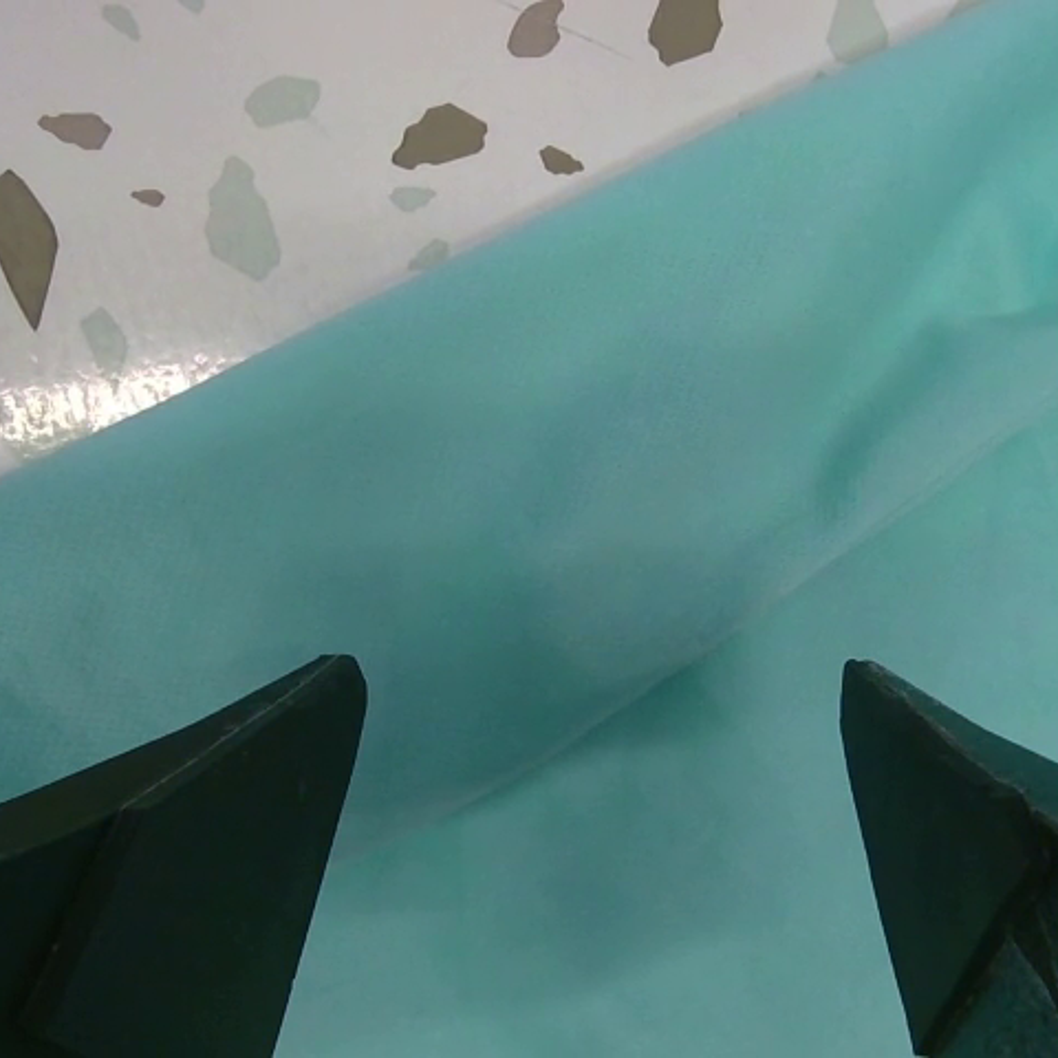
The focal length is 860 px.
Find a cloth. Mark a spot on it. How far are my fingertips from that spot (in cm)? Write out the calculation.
Where the fingertips would meet: at (599, 678), depth ≈ 14.8 cm
Cloth: at (933, 375), depth ≈ 19.3 cm
Forward = object depth − fingertip depth = 19.3 − 14.8 = 4.5 cm
Right of the fingertips ≈ 7.3 cm
Down from the fingertips ≈ -6.0 cm
Total distance = √(forward² + right² + down²) = √(4.5² + 7.3² + (-6.0)²) = 10.5 cm
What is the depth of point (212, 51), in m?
0.158
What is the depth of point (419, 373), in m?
0.171
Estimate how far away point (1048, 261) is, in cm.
19.7
